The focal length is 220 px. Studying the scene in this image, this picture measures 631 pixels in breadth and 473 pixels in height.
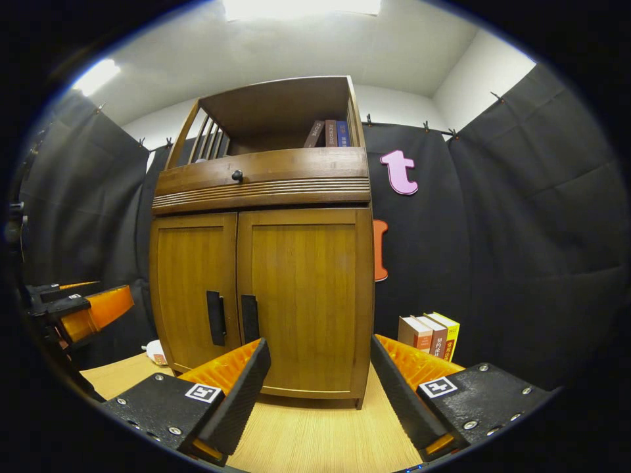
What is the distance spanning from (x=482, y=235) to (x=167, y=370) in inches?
61.92

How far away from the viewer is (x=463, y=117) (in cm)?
114.1

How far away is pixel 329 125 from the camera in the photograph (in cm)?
71.2

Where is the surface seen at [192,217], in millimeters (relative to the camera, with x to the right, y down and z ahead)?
(-312, -56, 469)

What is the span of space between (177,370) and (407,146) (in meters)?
1.564

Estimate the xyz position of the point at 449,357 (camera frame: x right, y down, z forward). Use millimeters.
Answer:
(399, 403, 428)

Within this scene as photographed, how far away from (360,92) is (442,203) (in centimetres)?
144.6

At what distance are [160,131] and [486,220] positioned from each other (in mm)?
2415

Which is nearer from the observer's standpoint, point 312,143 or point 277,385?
point 277,385

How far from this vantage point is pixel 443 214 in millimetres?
951

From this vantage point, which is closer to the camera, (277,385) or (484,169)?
(277,385)

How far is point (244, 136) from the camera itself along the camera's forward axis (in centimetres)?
92.1

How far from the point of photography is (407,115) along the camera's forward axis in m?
1.303

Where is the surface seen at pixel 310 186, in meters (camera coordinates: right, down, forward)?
(-0.011, -0.125, 0.449)

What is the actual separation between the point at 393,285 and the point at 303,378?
2.262 ft

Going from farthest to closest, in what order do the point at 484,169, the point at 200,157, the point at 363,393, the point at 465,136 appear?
the point at 465,136
the point at 484,169
the point at 200,157
the point at 363,393

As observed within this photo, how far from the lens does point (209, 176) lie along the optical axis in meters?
0.476

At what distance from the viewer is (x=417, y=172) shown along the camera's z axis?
3.288 feet

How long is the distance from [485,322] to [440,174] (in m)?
0.947

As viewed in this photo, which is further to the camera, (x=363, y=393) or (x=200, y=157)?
(x=200, y=157)

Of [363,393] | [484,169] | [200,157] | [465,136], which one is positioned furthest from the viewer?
[465,136]

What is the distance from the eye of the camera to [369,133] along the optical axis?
3.518 ft

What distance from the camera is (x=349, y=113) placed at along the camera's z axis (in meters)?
0.627
